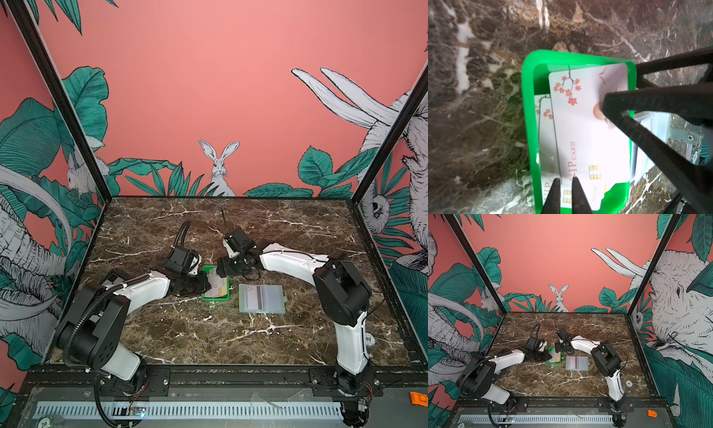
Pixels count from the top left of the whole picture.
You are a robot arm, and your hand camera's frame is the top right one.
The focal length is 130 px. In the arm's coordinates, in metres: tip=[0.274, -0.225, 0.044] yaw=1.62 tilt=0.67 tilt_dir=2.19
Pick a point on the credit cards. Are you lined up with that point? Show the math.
Credit cards: at (583, 129)
Going straight down, the gripper lands at: (563, 185)
Gap right in the image ≈ 0.013 m
Gap up in the image ≈ 0.038 m
Image right, in the arm's axes = (cos(yaw), sin(yaw)) = (cos(1.62), sin(1.62)) = (-0.049, 0.999)
Image up, in the arm's axes = (-sin(yaw), cos(yaw)) = (-0.999, -0.049)
Move = gap right * image right + gap up * image up = 0.013 * (-0.049, 0.999) + 0.038 * (-0.999, -0.049) = (-0.039, 0.011) m
Goal = tip + move = (0.274, -0.225) + (-0.039, 0.011) = (0.235, -0.214) m
Distance to move = sqrt((-0.039)^2 + 0.011^2) = 0.041 m
Lined up (within 0.02 m)? 0.041 >= 0.02, so no
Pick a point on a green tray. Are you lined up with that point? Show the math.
Green tray: at (528, 119)
Going straight down, the gripper lands at: (563, 185)
Gap right in the image ≈ -0.027 m
Gap up in the image ≈ 0.049 m
Image right, in the arm's axes = (cos(yaw), sin(yaw)) = (cos(1.62), sin(1.62)) = (-0.049, 0.999)
Image up, in the arm's axes = (-sin(yaw), cos(yaw)) = (-0.999, -0.049)
Move = gap right * image right + gap up * image up = -0.027 * (-0.049, 0.999) + 0.049 * (-0.999, -0.049) = (-0.048, -0.029) m
Goal = tip + move = (0.274, -0.225) + (-0.048, -0.029) = (0.226, -0.254) m
Distance to move = sqrt((-0.048)^2 + (-0.029)^2) = 0.056 m
Lined up (within 0.02 m)? 0.056 >= 0.02, so no
